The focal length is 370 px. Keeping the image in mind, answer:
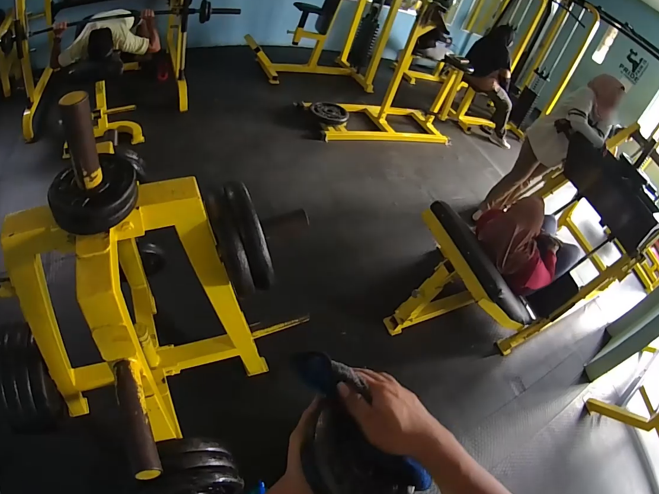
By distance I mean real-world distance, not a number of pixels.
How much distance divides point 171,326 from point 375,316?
1.007m

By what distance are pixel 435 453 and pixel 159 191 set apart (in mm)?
567

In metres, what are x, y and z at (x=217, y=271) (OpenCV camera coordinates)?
(-0.244, 0.050, 0.768)

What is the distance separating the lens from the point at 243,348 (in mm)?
1095

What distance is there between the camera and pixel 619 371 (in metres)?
2.037

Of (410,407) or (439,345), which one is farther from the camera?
(439,345)

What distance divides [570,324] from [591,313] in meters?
0.416

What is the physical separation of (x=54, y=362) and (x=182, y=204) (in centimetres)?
63.1

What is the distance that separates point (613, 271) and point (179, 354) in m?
2.328

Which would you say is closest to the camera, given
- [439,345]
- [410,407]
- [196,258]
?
[410,407]

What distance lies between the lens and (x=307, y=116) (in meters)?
2.572

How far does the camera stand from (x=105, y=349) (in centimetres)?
48.8

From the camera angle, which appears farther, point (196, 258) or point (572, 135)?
point (572, 135)

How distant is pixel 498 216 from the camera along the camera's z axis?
1414 mm

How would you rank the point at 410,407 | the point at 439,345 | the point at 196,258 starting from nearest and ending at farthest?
the point at 410,407 → the point at 196,258 → the point at 439,345

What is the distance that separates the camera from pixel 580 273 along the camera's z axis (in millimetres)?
2469

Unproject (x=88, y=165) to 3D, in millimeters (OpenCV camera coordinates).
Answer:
(-358, -129, 451)

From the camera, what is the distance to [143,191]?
22.27 inches

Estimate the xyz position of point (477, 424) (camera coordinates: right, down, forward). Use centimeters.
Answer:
(71.7, 84.4, 150.3)

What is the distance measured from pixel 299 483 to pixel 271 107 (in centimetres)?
266.7

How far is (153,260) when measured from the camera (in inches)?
46.53

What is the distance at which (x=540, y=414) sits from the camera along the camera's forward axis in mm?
1612
